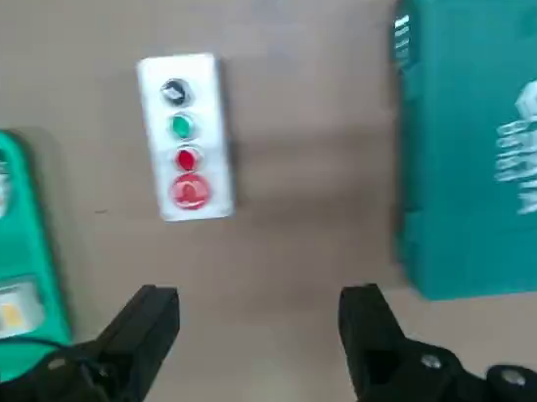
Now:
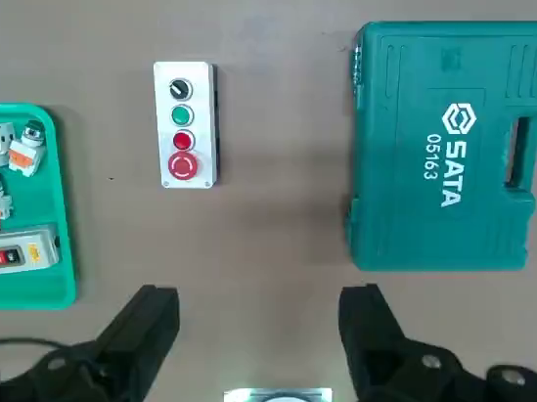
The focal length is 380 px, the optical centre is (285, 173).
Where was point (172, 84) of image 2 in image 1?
[166, 87]
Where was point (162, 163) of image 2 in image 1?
[161, 191]
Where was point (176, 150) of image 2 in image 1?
[178, 173]
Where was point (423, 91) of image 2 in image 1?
[496, 66]
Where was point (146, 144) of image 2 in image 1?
[139, 166]
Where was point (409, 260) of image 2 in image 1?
[487, 285]
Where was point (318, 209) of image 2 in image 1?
[360, 227]
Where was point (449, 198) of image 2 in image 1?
[535, 202]
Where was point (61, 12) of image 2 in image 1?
[14, 7]
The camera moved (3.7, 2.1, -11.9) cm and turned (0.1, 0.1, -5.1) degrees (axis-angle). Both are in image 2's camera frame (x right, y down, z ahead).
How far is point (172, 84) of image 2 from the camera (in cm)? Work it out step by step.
Same point in image 1: (166, 87)
Lens distortion: small
With the camera's turn undone = (166, 87) rotated by (-0.1, -0.1, 5.1) degrees = (173, 77)
Disparity in y = 77 - 84 = -7 px, too small to triangulate
Depth ≈ 47.8 cm
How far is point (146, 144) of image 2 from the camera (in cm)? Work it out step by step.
Same point in image 1: (139, 166)
Lens distortion: small
With the camera's turn undone = (139, 166) rotated by (-0.1, -0.1, 5.1) degrees = (139, 154)
Disparity in y = 154 - 144 = 10 px
Pixels from centre = 154 - 173 = -19 px
Depth = (focal length × move down - pixels from centre × move ahead) / disparity = (380 × 2.1 - (-19) × (-11.9)) / 10 = (798 - 226.1) / 10 = 571.9 / 10 = 57.2 cm
